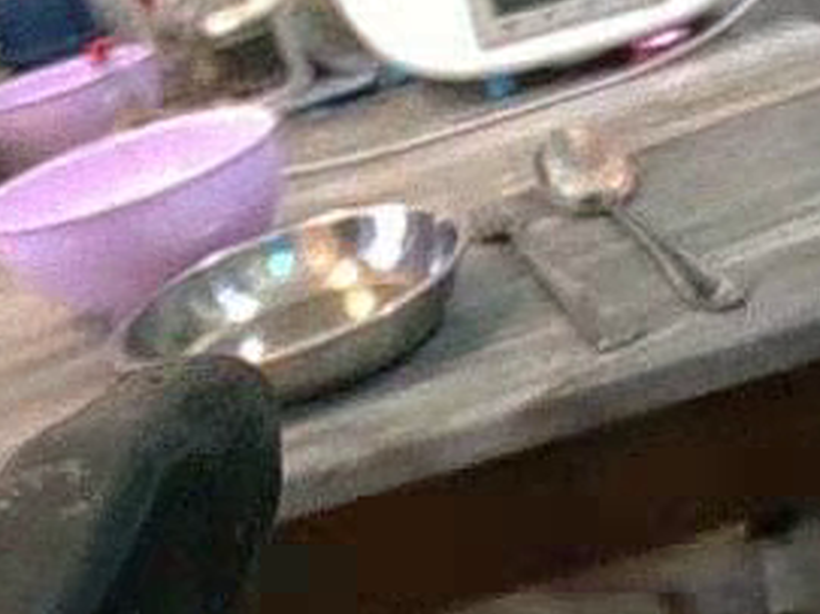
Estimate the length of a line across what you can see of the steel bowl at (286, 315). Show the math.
Real size ≈ 12.7 cm
Opposite edges: (138, 365), (457, 258)
Size in pixels = √((457 − 138)² + (365 − 258)²) = 336 px
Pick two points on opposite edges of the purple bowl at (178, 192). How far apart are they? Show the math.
Real size ≈ 12.3 cm
Opposite edges: (15, 274), (275, 144)
Size in pixels = √((275 − 15)² + (274 − 144)²) = 291 px
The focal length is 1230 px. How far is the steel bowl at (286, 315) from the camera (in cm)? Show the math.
Depth = focal length × real size / size in pixels = 1230 × 12.7 / 336 = 46.5 cm
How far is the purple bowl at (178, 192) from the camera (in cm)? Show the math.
Depth = focal length × real size / size in pixels = 1230 × 12.3 / 291 = 52.0 cm
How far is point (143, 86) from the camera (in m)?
0.877
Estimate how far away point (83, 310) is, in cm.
53.7
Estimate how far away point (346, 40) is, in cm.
95.0
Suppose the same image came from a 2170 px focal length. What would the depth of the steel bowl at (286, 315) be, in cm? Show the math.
Depth = focal length × real size / size in pixels = 2170 × 12.7 / 336 = 82.0 cm
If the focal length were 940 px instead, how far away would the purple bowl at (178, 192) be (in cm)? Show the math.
Depth = focal length × real size / size in pixels = 940 × 12.3 / 291 = 39.7 cm
